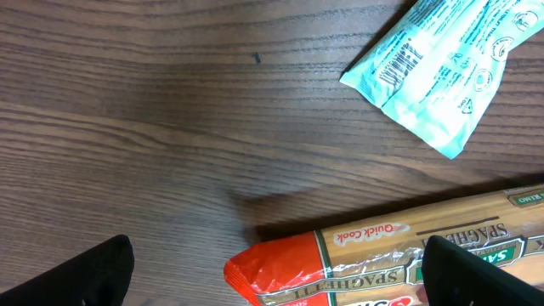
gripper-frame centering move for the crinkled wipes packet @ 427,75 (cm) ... right 9.0, up 4.3
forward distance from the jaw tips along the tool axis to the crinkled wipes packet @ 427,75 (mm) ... 92
